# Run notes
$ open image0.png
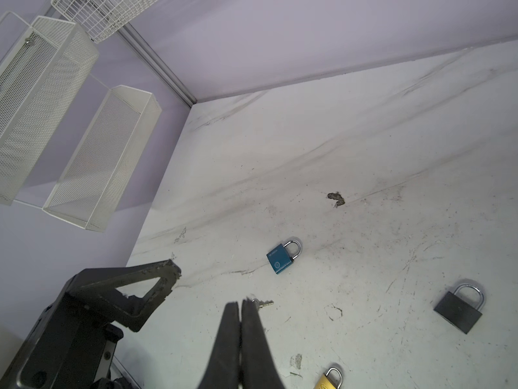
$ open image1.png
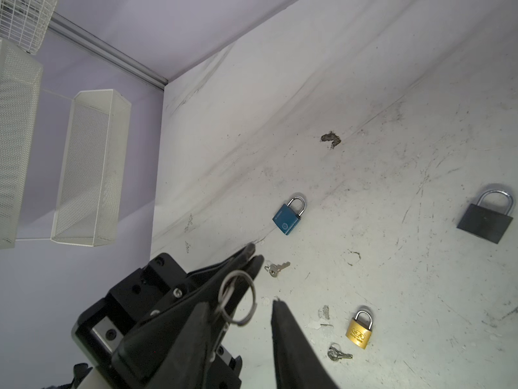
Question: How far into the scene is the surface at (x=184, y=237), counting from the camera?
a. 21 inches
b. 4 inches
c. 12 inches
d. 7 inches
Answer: a

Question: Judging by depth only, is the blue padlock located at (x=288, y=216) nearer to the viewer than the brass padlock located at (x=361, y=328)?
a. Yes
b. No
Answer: b

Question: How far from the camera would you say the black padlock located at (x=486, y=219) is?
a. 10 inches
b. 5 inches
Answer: a

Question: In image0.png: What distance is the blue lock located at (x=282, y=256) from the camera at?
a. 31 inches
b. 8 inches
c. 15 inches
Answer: c

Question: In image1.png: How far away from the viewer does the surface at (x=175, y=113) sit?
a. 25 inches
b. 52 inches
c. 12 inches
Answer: a

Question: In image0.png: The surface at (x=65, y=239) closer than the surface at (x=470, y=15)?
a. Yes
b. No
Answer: b

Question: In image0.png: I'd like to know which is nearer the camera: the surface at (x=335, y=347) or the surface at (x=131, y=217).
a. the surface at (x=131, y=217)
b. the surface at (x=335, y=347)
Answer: b

